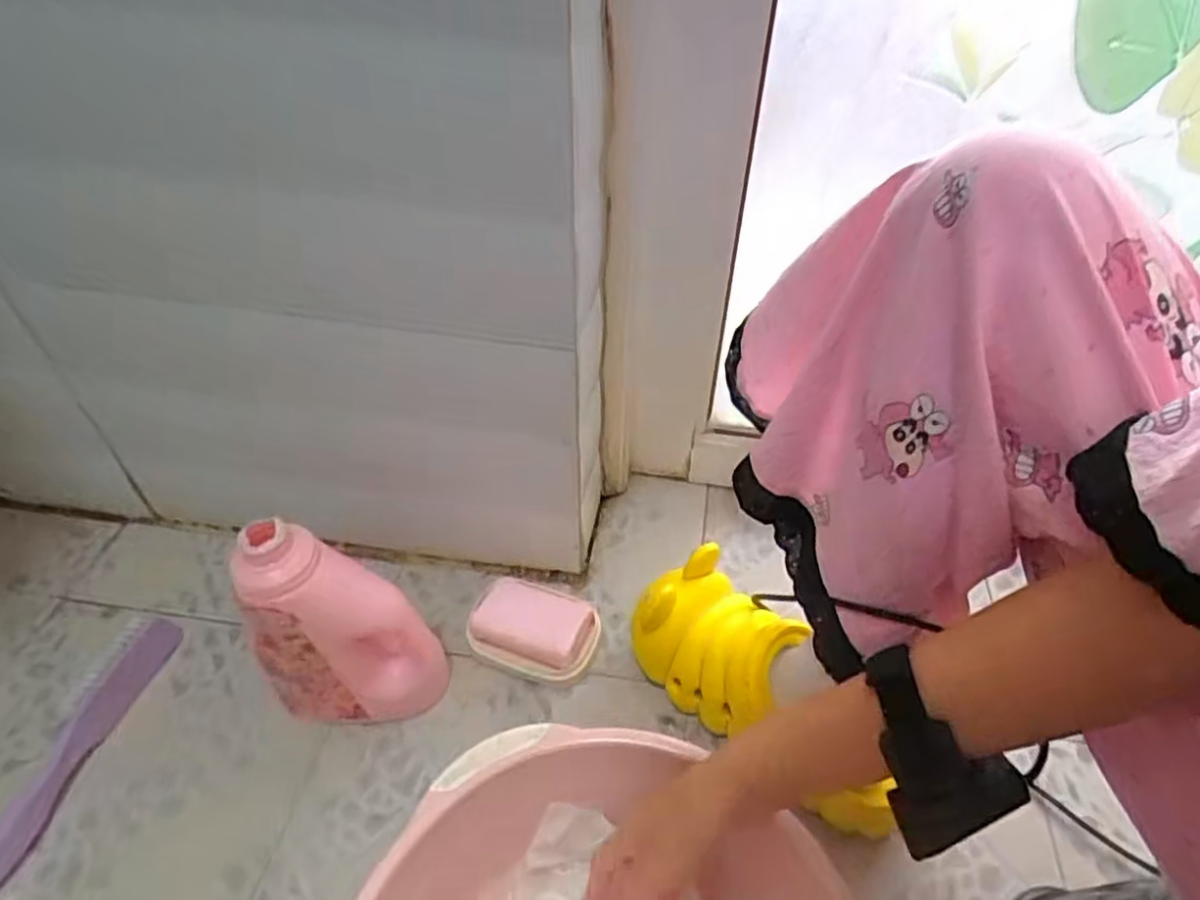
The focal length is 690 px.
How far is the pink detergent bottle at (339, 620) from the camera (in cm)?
53.8
